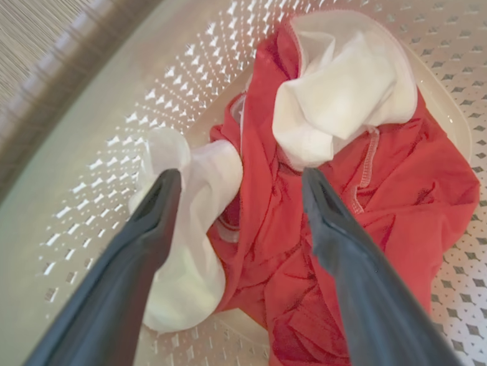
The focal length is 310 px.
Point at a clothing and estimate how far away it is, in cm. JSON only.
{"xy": [188, 285], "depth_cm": 15.0}
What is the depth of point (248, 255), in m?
0.204
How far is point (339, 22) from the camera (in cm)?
18.7
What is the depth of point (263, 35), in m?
0.183
